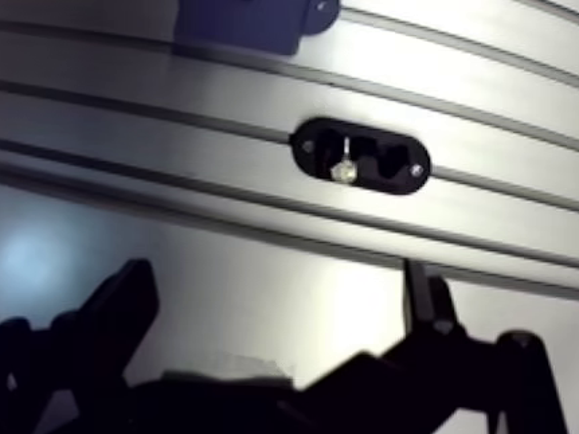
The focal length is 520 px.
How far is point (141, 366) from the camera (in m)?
0.42
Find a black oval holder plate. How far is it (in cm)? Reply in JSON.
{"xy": [390, 153], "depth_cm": 36.6}
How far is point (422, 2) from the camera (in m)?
0.35
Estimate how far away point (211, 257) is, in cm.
38.9
